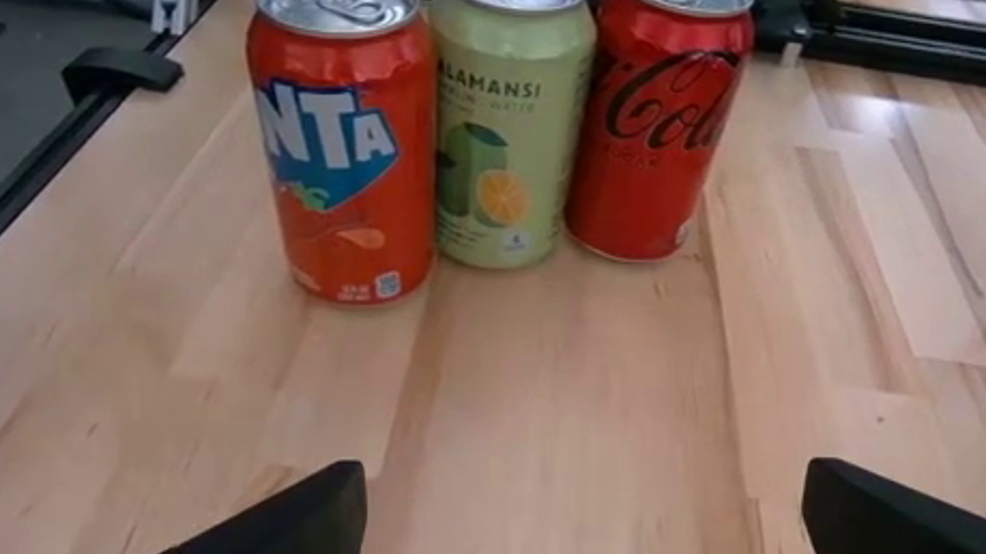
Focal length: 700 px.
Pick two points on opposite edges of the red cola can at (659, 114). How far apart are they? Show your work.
True size ≈ 5.9 cm
Edge pixels: (588, 103), (723, 125)
Size in the image = √((723 − 588)² + (125 − 103)²) = 137 px
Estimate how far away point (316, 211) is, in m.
0.264
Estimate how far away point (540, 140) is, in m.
0.281
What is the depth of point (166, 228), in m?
0.331
